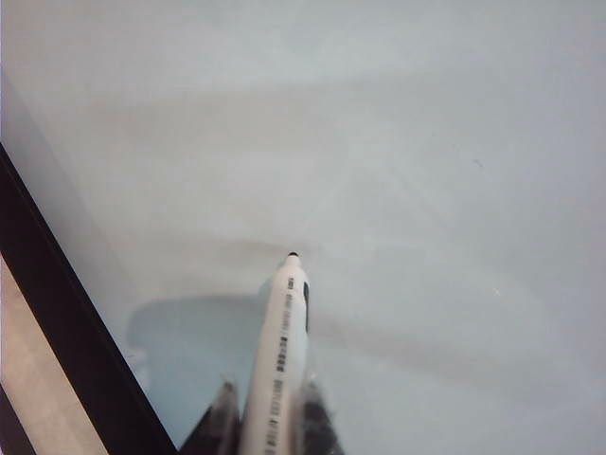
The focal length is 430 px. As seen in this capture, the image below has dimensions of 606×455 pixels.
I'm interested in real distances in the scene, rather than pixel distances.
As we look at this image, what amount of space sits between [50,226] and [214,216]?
0.626ft

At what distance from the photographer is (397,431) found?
7.33 inches

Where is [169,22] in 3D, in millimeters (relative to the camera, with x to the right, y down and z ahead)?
(-76, -112, 238)

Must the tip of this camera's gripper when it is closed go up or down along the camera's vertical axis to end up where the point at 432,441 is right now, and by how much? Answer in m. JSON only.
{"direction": "down", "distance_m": 0.052}

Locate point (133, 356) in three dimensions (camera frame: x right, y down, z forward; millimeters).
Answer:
(-119, 89, 296)

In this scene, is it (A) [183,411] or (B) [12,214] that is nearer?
(A) [183,411]

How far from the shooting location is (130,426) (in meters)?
0.29

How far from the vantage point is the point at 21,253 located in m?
0.34

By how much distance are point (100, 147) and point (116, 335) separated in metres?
0.13

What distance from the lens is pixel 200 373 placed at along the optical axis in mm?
256

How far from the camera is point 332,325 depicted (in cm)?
19.9

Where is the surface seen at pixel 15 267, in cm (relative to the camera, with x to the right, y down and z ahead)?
(-22.4, 3.2, 33.1)

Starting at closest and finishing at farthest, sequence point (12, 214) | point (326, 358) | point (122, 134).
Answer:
point (326, 358) < point (122, 134) < point (12, 214)

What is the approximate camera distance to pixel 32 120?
1.094ft

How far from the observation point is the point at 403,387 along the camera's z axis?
185 mm

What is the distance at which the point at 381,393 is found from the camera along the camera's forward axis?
189 millimetres

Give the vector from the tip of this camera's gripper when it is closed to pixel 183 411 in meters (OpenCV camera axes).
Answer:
(-0.070, 0.079, 0.176)

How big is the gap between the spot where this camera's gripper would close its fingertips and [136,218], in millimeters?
206

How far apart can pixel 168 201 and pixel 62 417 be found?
0.551 feet

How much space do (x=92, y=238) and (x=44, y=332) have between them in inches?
2.96

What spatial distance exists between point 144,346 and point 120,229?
0.08 m

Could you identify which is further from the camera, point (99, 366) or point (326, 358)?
point (99, 366)

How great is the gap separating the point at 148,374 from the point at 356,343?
6.56 inches

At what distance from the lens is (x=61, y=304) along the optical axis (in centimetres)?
33.0

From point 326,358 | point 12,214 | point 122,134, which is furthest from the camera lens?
point 12,214
